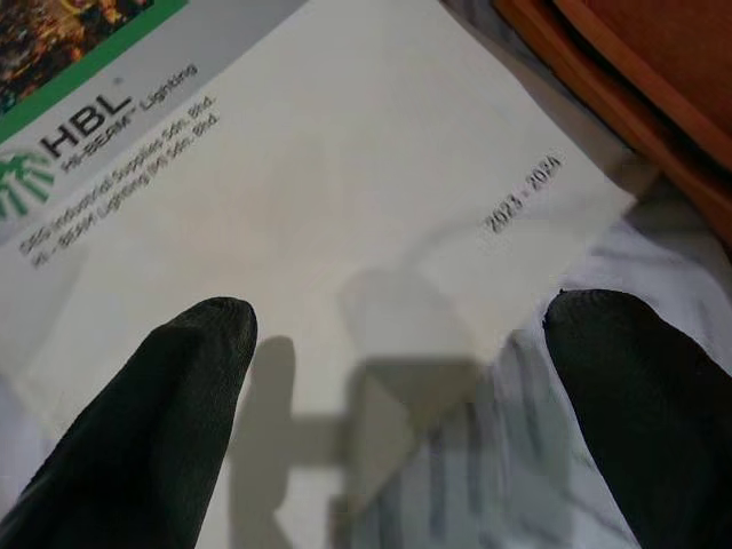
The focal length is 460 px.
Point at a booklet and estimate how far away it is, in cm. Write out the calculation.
Pixel: (372, 182)
Endpoints: (99, 82), (463, 396)
Size in the image = √((463 - 99)² + (396 - 82)²) = 481 px
Real size ≈ 16.4 cm
Distance from the camera = focal length · real size / size in the image = 460 · 16.4 / 481 = 15.7 cm
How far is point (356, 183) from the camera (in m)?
0.155
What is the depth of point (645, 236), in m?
0.158
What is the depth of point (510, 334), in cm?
14.7
